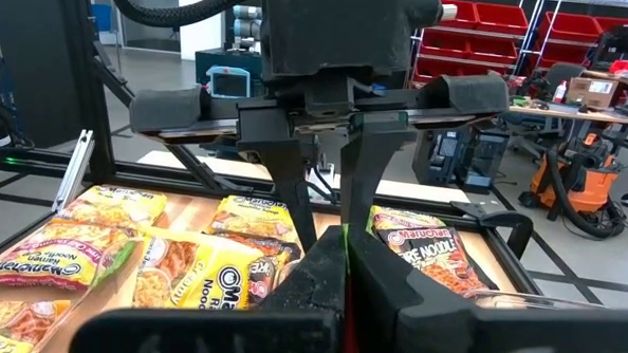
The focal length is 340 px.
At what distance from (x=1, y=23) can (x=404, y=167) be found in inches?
122.48

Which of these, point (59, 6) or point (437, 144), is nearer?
point (59, 6)

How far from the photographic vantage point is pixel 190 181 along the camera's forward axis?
0.658m

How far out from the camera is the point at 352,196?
0.588 ft

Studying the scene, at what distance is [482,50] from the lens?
3.814m

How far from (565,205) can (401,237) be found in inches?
96.07

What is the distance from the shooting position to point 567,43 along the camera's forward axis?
3.794m

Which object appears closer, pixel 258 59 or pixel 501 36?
pixel 258 59

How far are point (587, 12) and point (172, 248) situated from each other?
5.218 metres

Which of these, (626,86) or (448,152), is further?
(626,86)

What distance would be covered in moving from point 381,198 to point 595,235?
8.084 feet

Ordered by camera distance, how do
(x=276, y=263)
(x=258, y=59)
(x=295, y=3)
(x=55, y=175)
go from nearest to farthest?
(x=295, y=3) < (x=276, y=263) < (x=55, y=175) < (x=258, y=59)

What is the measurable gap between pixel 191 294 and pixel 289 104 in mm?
232

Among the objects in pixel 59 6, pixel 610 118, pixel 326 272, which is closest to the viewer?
pixel 326 272

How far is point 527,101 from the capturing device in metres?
2.796

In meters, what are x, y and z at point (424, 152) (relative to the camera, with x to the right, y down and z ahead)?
(0.921, -0.199, 2.855)

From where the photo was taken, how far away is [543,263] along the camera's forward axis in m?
2.008

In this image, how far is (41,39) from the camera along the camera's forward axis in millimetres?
2374

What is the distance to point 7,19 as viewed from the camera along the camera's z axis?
2.147 m

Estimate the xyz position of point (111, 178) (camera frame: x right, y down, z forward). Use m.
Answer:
(-0.387, 0.003, 0.638)

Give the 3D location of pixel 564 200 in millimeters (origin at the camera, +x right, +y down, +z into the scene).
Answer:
(1710, 163, 2334)

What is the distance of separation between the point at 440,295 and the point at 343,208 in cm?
12.9

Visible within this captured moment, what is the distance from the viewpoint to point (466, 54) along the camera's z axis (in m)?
3.791
